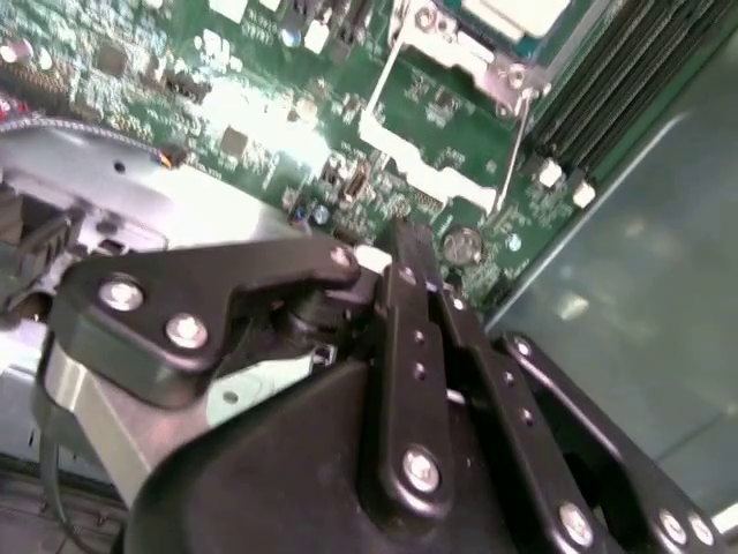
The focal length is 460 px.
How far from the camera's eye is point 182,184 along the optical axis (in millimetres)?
236

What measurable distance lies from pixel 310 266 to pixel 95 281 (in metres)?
0.046

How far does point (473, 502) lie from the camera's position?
0.235ft

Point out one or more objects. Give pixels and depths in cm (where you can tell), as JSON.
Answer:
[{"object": "chip", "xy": [519, 13]}, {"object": "silvery cpu cover", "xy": [460, 52], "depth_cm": 18.5}]

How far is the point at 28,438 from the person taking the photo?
19.9cm

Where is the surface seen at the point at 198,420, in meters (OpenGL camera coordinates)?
(-0.026, -0.023, -0.071)

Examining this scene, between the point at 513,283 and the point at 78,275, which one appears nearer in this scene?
the point at 78,275

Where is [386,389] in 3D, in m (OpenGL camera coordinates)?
(0.003, -0.019, -0.076)

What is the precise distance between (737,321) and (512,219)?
4.34 inches

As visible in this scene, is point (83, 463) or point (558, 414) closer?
point (558, 414)

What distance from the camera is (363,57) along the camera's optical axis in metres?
0.191

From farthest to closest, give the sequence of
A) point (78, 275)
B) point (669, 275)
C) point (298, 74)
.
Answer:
point (298, 74) → point (669, 275) → point (78, 275)

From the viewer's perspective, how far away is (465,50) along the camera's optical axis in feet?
0.606

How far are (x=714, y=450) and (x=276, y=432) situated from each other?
5.13 inches

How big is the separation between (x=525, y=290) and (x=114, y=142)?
0.224m

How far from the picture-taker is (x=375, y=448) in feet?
0.214

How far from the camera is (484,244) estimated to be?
0.237 m

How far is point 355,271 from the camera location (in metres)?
0.115
